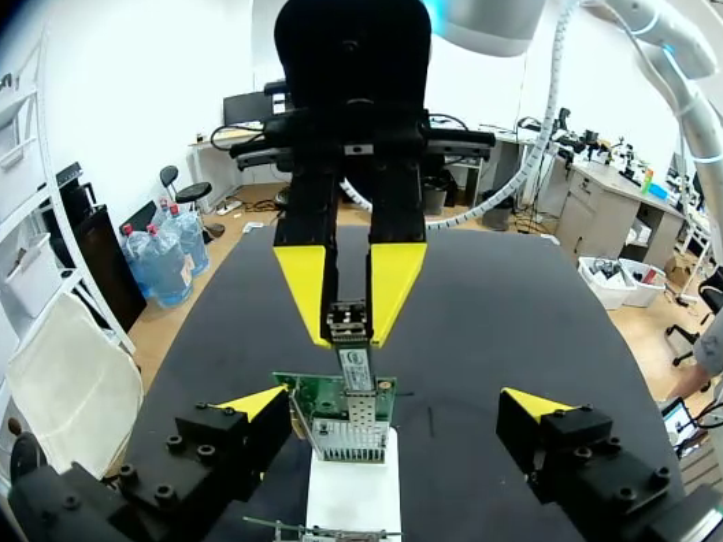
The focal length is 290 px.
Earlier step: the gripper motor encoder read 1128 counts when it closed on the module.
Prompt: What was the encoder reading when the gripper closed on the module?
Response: 1128 counts

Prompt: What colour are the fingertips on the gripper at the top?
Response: Bright yellow

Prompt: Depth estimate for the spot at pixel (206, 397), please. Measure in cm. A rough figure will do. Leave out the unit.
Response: 28

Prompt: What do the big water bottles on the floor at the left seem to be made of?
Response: They seem to be made of clear bluish plastic.

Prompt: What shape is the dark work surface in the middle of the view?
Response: It's a flat rectangle that looks narrower toward the far end.

